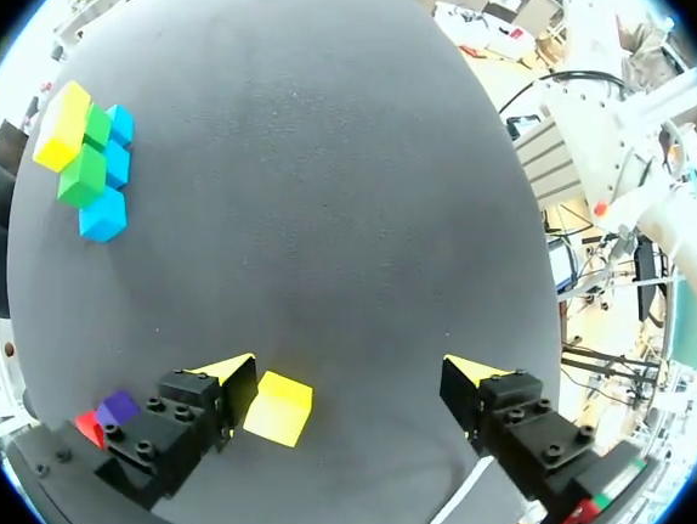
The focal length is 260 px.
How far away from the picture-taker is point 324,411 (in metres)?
0.14

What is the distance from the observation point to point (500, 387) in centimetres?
6.4

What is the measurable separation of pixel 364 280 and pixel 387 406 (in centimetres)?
8.7

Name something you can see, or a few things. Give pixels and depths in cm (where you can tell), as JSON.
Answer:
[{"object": "loose yellow cube", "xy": [277, 407], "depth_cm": 11.3}, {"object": "purple cube", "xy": [119, 405]}]

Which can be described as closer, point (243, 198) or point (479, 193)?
point (243, 198)

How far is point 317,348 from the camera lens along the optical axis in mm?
148

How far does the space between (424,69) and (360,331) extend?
0.23 m

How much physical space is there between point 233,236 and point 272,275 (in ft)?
0.12

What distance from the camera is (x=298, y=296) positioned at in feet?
0.49

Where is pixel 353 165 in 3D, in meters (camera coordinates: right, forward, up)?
(0.004, 0.162, 0.064)

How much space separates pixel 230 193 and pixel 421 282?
0.14 m

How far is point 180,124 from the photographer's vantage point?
0.15 m

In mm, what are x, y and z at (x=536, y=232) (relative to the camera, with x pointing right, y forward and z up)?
(164, 179, 26)

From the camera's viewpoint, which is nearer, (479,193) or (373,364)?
(373,364)

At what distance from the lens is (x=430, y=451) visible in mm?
149

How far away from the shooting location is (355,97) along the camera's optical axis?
169 mm

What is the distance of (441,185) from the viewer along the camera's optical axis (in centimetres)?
17.0
